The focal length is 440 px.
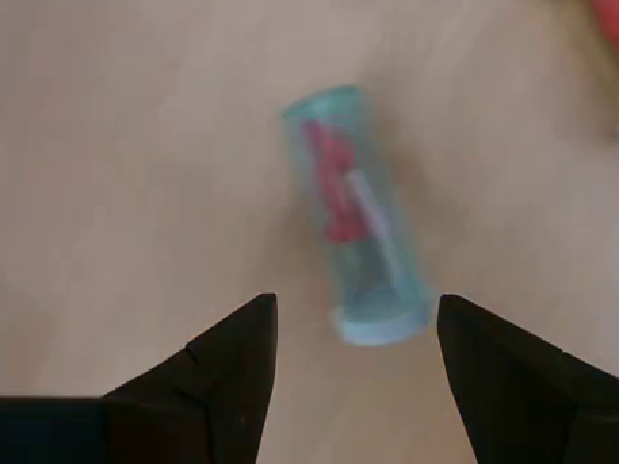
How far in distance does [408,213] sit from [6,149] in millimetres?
119

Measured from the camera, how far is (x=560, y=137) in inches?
4.82

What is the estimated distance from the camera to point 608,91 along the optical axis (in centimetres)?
12.0

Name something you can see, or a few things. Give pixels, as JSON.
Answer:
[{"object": "clear vial", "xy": [359, 211]}]

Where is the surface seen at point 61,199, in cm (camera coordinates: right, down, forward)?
(-7.4, -1.0, 13.1)

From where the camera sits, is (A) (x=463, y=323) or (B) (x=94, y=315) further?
(B) (x=94, y=315)

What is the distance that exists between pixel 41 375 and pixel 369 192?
0.120m

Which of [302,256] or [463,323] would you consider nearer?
[463,323]

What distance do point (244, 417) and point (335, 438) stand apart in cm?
7.6

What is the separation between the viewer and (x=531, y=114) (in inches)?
4.79

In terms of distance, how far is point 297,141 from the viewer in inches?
4.94

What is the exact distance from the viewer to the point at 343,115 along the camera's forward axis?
0.124m

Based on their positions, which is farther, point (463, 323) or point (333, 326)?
point (333, 326)

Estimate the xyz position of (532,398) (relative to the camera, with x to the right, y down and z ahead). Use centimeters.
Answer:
(3.4, 2.6, 6.6)

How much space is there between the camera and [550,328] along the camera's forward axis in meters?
0.132

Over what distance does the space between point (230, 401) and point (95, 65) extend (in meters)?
0.104

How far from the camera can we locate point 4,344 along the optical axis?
139 mm

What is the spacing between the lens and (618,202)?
12.5cm
